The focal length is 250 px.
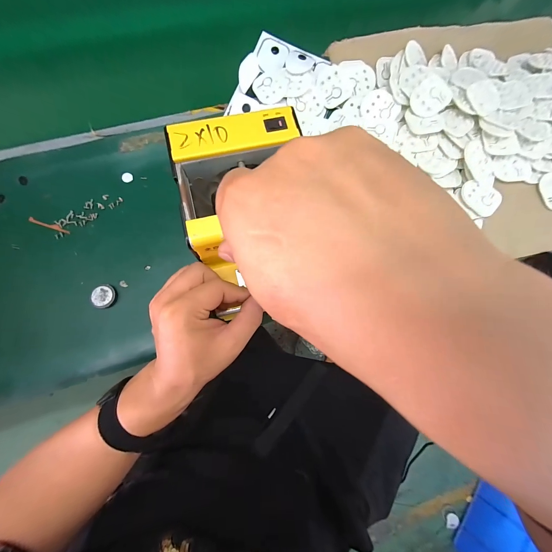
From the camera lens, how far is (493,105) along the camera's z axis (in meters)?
0.379

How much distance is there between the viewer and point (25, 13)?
0.462m

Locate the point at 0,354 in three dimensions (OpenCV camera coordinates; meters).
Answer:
(-0.351, 0.100, 0.322)

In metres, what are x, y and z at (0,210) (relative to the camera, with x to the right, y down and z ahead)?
(-0.388, -0.093, 0.356)

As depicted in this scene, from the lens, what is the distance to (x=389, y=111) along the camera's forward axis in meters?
0.392

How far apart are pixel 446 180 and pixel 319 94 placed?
0.239m

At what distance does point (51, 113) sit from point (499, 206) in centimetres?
87.2

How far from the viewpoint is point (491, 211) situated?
0.375 metres

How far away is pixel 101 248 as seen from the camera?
0.360 metres

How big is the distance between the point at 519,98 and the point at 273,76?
37.8 cm

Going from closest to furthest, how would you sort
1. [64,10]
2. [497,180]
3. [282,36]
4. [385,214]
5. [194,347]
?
1. [385,214]
2. [194,347]
3. [497,180]
4. [64,10]
5. [282,36]

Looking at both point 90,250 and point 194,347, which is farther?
point 90,250

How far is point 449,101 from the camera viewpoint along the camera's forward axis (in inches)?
14.69

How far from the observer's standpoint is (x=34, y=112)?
55.3 cm

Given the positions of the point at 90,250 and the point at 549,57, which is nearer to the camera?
the point at 90,250

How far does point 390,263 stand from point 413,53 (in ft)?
1.705

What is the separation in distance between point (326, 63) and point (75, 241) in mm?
471

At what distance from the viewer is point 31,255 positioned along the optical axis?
1.124 feet

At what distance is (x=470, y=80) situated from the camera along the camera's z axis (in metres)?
0.381

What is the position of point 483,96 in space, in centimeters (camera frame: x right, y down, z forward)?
(30.9, -26.8, 37.6)

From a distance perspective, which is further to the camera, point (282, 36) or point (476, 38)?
point (282, 36)

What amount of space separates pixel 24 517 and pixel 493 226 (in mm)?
622

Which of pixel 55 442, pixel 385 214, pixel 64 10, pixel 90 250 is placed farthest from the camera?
pixel 64 10
